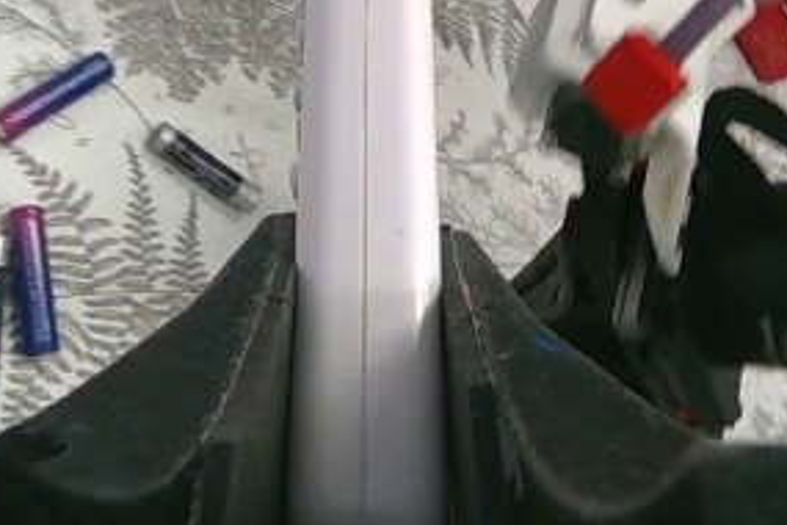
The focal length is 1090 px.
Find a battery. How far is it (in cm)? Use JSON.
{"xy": [167, 142], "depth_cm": 34.9}
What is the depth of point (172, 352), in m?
0.096
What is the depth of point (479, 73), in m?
0.470
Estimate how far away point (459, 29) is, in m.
0.469
